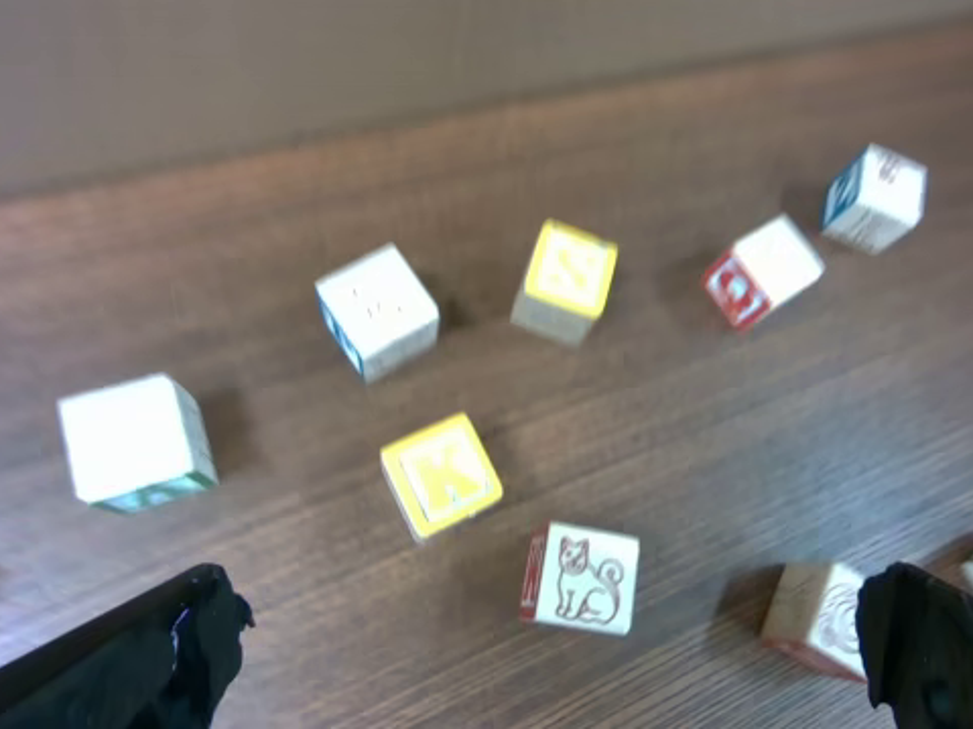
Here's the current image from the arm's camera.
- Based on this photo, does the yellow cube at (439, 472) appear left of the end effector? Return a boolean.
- true
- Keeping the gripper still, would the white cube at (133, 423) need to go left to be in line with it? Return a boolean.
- false
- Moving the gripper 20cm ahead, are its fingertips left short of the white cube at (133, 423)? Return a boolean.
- false
